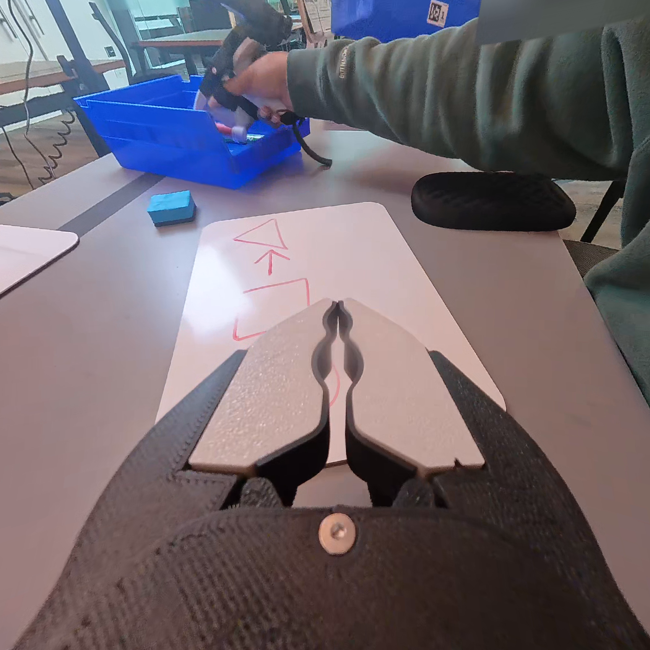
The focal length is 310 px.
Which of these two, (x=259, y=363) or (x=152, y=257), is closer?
(x=259, y=363)

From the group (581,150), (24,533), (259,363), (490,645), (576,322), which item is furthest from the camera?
(581,150)

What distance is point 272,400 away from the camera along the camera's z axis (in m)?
0.079

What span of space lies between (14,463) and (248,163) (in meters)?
0.423

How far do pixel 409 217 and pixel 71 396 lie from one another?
372mm

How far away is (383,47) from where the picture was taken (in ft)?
1.158

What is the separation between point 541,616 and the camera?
4.1cm

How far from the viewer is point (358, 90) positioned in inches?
14.71

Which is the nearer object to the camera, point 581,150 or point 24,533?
point 24,533

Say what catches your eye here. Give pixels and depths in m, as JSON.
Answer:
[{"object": "whiteboard", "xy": [350, 258], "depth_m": 0.325}, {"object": "bin", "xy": [163, 142], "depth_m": 0.466}, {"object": "blue eraser", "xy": [171, 207], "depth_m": 0.394}]

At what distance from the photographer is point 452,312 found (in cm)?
26.1

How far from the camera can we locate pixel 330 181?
1.541ft

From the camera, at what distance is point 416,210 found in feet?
1.230

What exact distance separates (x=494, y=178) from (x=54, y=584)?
527 mm

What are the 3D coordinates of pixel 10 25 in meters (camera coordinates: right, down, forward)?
(-3.576, -3.432, 3.665)

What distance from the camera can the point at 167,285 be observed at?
1.037 feet

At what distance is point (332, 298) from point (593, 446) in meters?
0.211

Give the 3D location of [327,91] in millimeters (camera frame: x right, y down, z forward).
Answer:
(5, -299, 391)
